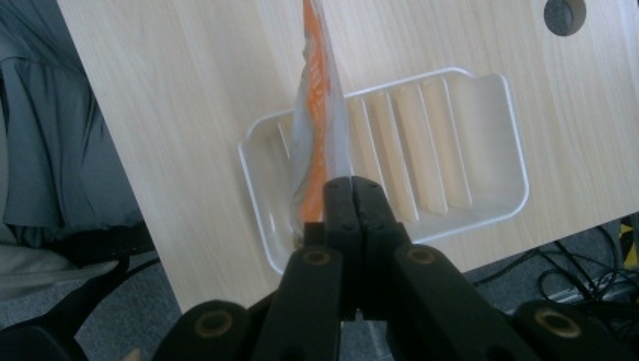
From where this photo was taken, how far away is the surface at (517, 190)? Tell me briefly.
28.9 cm.

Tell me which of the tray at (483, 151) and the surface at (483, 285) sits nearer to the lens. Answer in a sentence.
The tray at (483, 151) is nearer.

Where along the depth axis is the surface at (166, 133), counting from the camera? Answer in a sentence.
The depth is 34.2 cm.

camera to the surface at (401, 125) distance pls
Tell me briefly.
Approximately 33.3 cm.

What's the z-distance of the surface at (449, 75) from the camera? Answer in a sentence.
I'd say 31.0 cm.

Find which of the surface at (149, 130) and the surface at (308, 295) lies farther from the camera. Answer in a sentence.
The surface at (149, 130) is farther.

